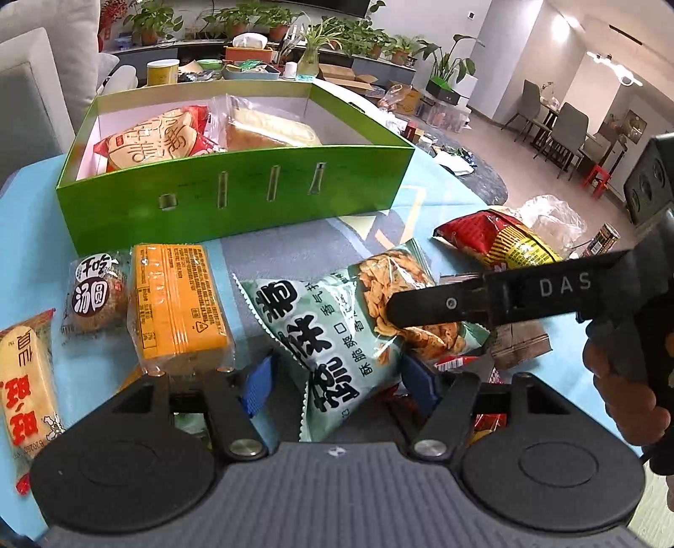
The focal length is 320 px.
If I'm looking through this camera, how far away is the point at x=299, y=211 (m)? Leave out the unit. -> 0.243
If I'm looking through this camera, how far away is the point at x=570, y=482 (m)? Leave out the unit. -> 0.040
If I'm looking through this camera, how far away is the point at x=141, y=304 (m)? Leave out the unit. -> 0.128
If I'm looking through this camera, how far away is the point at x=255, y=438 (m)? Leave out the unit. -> 0.064
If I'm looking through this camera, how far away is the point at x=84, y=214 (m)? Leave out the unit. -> 0.142
